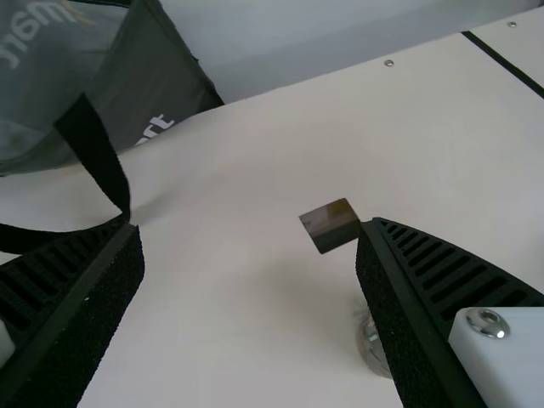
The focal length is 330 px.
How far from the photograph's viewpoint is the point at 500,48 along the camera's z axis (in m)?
0.535

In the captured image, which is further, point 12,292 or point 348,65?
point 348,65

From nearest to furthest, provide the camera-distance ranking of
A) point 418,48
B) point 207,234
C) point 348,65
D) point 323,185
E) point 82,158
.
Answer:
point 82,158 < point 207,234 < point 323,185 < point 418,48 < point 348,65

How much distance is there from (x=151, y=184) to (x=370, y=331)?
0.952 ft

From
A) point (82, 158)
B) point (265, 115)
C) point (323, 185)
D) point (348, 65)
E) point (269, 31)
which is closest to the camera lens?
point (82, 158)

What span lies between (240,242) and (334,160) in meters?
0.160

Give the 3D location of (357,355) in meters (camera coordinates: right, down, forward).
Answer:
(0.079, 0.146, 0.306)

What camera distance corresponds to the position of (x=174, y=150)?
1.401 ft

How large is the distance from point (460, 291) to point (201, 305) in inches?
11.30

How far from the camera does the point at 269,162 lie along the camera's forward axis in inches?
16.46

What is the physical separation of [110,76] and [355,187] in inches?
11.09

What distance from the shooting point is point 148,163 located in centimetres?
41.5

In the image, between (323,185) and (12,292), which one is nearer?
(12,292)

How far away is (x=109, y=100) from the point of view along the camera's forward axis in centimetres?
27.0

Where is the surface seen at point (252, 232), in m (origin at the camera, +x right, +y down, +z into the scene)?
(-0.022, 0.037, 0.370)

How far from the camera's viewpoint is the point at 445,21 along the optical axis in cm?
75.1

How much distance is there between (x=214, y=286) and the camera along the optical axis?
13.34 inches

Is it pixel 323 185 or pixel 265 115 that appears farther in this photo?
pixel 265 115

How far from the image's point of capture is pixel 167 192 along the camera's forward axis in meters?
0.395

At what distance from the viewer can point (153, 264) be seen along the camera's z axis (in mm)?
350

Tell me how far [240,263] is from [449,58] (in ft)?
1.513

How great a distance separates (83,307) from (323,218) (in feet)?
1.043

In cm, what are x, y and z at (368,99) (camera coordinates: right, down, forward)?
(13.8, -14.2, 47.5)
